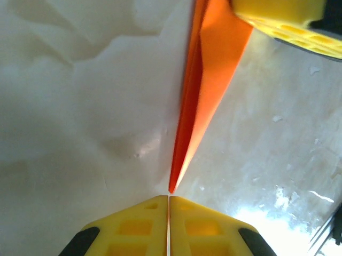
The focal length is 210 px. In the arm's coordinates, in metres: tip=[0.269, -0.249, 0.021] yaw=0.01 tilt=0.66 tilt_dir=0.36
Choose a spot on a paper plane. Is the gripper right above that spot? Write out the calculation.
Paper plane: at (205, 91)
Spot straight below the gripper: (159, 198)
Error right in the picture ≈ 0.020 m
Error up in the picture ≈ 0.050 m
Picture right, in the arm's axes = (cos(yaw), sin(yaw)) = (cos(0.01), sin(0.01)) = (1.000, 0.010)
Picture up, in the arm's axes = (-sin(yaw), cos(yaw)) = (-0.010, 1.000)
Move = error right × picture right + error up × picture up = 0.020 × (1.000, 0.010) + 0.050 × (-0.010, 1.000) = (0.019, 0.050) m
Goal = tip + move = (0.269, -0.249) + (0.019, 0.050) = (0.288, -0.199) m
Length of the move = √(0.019² + 0.050²) = 0.053 m
Lined up (within 0.02 m)? 0.053 ≥ 0.02, so no
